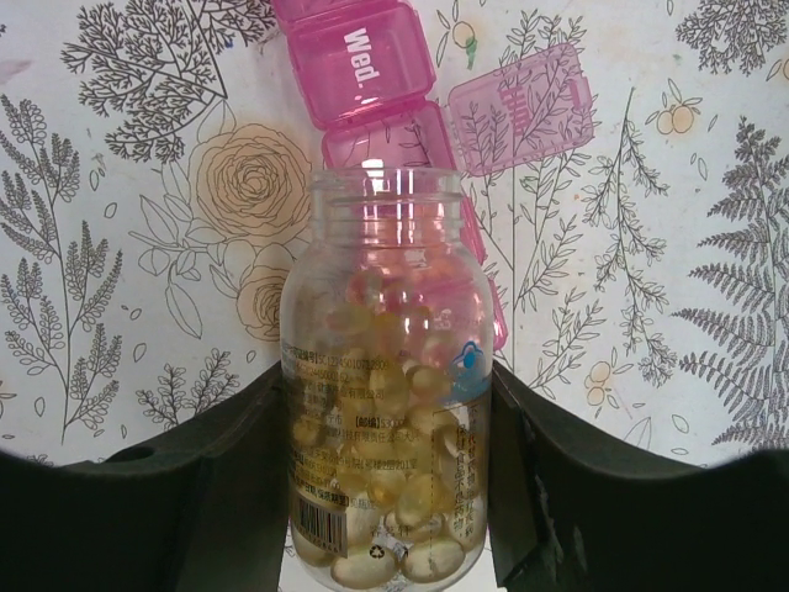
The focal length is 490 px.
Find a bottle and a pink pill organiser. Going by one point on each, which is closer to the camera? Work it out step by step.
Bottle: pixel (387, 307), depth ≈ 9.8 cm
Pink pill organiser: pixel (360, 52), depth ≈ 13.9 cm
Compare the depths: 9.8 < 13.9
Closer: bottle
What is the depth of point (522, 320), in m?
0.189
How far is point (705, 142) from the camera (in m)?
0.191
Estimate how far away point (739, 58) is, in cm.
18.8
